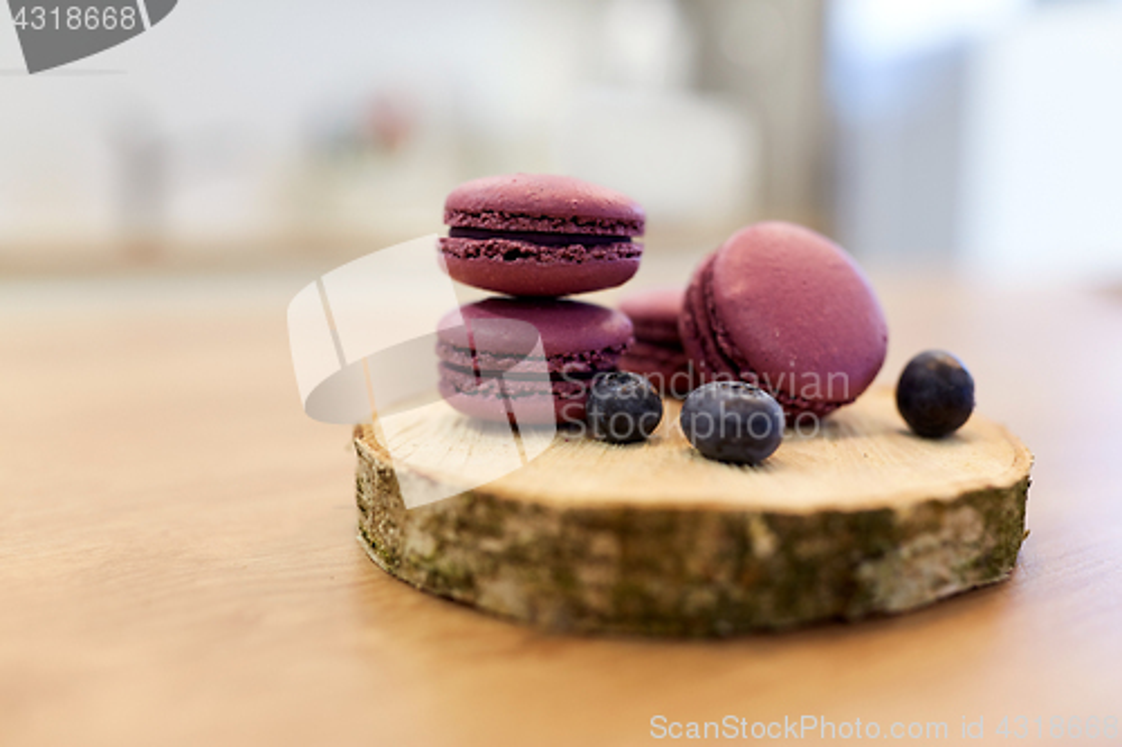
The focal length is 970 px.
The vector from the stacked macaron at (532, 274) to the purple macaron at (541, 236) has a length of 9 millimeters.
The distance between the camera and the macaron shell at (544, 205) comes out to 220 millimeters.
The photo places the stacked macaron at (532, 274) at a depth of 224 millimeters.
